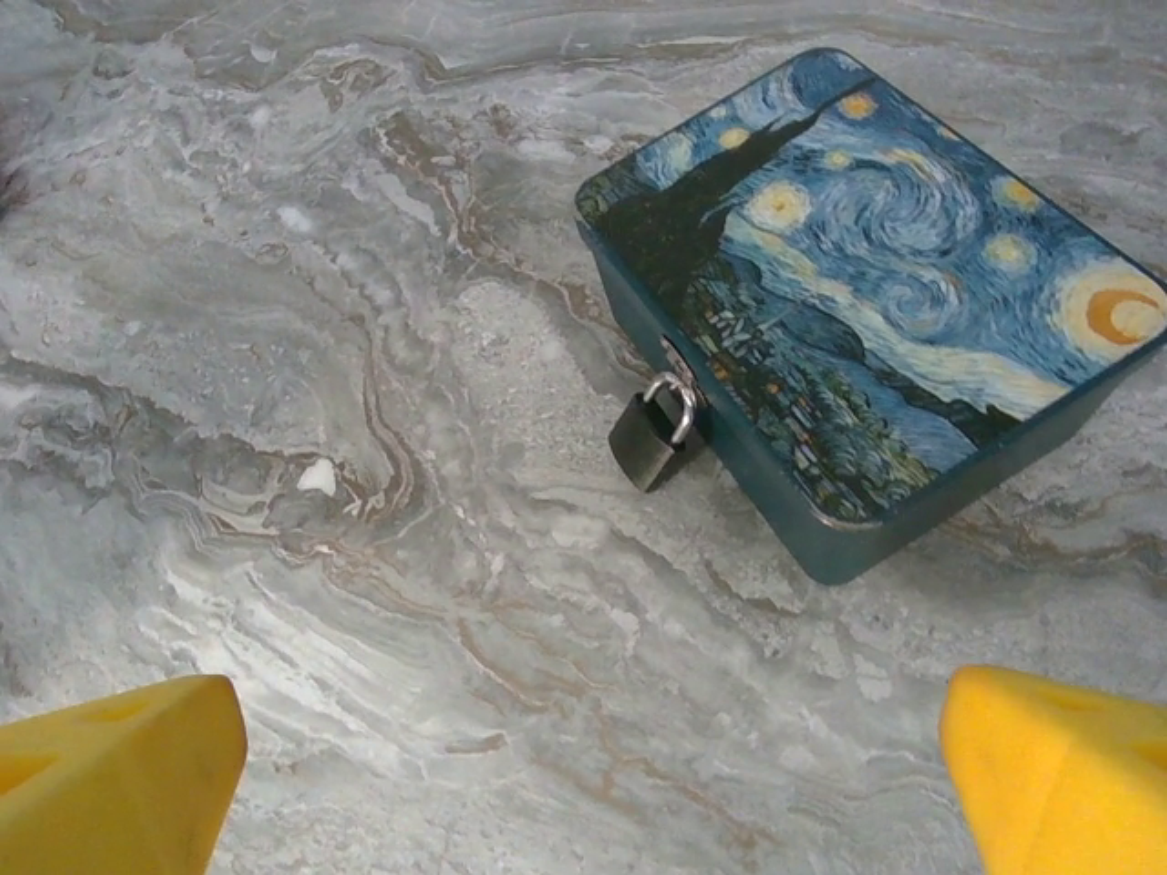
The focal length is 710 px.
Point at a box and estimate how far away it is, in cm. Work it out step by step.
Pixel: (877, 274)
Edge pixels: (700, 400), (1015, 175)
Apparent size = sqrt((1015 - 700)^2 + (400 - 175)^2) = 387 px
Real size: about 13.2 cm
Distance from the camera = focal length * real size / apparent size = 710 * 13.2 / 387 = 24.2 cm
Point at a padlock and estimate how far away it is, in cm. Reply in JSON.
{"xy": [651, 436], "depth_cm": 28.2}
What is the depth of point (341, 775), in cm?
27.9
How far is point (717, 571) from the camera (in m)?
0.28
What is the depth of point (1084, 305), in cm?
21.5
